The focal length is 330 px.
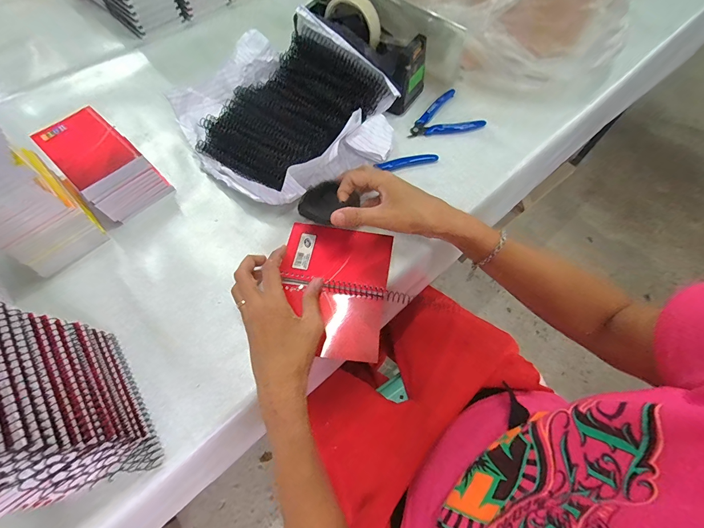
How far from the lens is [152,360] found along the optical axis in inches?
14.20

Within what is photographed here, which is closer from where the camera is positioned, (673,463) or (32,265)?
(673,463)

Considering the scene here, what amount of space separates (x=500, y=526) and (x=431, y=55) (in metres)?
0.576

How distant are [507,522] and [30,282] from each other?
0.554m

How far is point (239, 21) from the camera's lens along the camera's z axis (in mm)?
643

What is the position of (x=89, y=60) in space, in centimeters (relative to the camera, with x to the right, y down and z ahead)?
(-45.3, -35.2, 57.6)

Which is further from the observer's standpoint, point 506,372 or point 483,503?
point 506,372

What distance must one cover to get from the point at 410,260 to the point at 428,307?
0.180 meters

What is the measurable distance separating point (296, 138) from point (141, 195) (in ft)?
0.710

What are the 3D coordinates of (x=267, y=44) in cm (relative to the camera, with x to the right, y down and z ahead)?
(-13.0, -33.8, 51.5)

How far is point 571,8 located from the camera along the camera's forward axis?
1.361 ft

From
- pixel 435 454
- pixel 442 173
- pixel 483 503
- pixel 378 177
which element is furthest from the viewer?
pixel 442 173

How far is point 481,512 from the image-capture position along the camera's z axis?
0.970 ft

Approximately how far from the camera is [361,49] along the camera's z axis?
18.78 inches

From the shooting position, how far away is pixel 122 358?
0.359m

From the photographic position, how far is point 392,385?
609mm

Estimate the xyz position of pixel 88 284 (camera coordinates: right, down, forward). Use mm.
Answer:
(-314, 24, 398)

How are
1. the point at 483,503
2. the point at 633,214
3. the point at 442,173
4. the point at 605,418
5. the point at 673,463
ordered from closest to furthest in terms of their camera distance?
the point at 673,463, the point at 605,418, the point at 483,503, the point at 442,173, the point at 633,214

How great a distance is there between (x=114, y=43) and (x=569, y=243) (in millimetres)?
1436

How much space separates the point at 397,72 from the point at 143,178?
378 millimetres

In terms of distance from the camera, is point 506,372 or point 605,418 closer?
point 605,418

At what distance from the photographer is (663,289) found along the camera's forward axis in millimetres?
1129

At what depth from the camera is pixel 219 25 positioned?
64.0 cm
